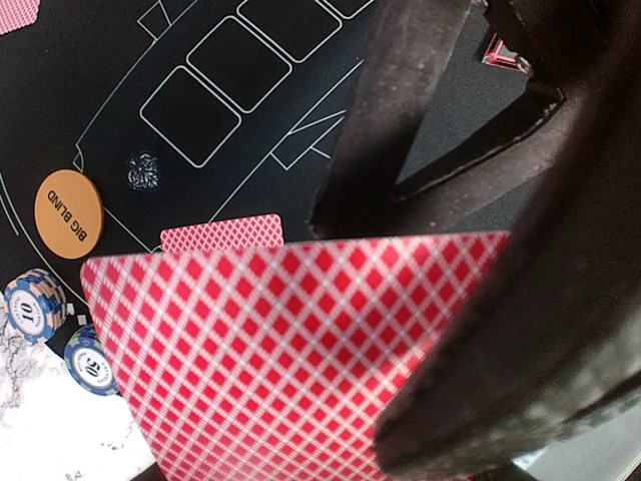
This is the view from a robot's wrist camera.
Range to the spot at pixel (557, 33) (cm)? Roughly 4.4 centimeters from the viewpoint.
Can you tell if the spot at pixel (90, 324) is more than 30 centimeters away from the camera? Nope
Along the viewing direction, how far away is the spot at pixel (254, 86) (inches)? About 5.8 inches from the camera.
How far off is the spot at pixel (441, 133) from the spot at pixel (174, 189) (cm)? 14.0 centimeters
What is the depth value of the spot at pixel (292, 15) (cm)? It's roughly 14.1 centimeters from the lens.
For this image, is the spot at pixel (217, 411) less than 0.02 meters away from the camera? Nope
